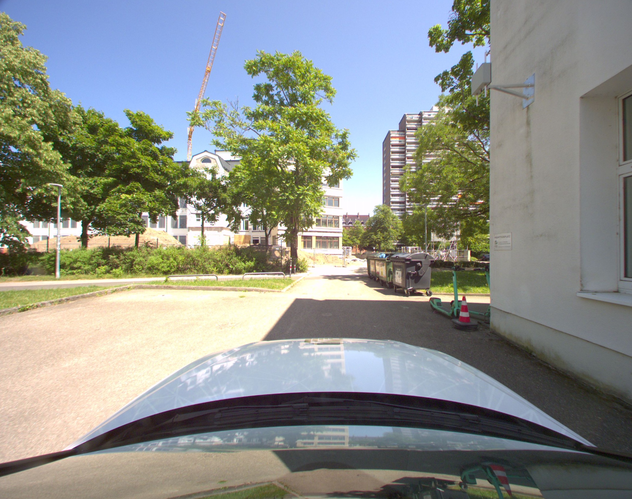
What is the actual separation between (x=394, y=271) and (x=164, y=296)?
807cm

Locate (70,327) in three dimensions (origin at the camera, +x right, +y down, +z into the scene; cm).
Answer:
(-519, 162, 491)

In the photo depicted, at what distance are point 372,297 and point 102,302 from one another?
8269 mm

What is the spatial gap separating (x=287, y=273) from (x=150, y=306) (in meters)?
9.77

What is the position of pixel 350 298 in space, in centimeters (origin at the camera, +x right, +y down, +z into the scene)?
(100, 163, 781)

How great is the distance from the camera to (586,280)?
9.31 ft

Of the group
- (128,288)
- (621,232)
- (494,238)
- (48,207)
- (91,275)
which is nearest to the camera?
(621,232)

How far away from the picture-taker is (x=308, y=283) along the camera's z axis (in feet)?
37.6

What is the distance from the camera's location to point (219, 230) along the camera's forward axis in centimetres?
4540

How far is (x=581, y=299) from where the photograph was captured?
2.74 m

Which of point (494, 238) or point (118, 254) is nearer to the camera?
point (494, 238)

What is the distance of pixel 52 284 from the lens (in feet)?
35.1

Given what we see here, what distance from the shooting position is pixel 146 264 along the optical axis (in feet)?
44.7

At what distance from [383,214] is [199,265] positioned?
48390mm

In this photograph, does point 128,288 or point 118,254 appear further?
point 118,254

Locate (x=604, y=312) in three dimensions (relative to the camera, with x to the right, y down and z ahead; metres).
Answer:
(2.98, 0.67, 2.48)

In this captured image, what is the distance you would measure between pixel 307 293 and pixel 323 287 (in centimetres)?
182

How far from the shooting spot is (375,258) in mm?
12008

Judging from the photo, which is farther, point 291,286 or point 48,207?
point 48,207

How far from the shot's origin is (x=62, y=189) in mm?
11489

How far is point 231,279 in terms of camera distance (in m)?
12.7

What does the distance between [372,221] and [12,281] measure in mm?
53026

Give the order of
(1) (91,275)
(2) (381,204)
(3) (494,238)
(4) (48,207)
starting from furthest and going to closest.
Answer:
(2) (381,204)
(4) (48,207)
(1) (91,275)
(3) (494,238)
